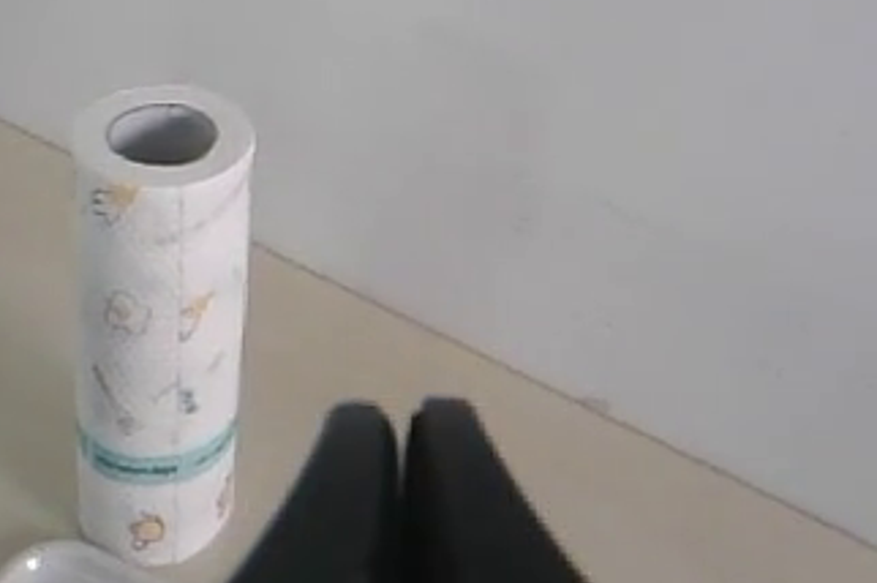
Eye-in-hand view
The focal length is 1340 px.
Question: Suppose a half-photo thumbnail must include the paper towel roll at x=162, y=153. Which half, right or left, should it show?
Answer: left

Question: With 12 o'clock as straight ahead, which is closer to the direction of the paper towel roll for a viewer at the camera looking where it looks: 9 o'clock or 3 o'clock?
Answer: 9 o'clock

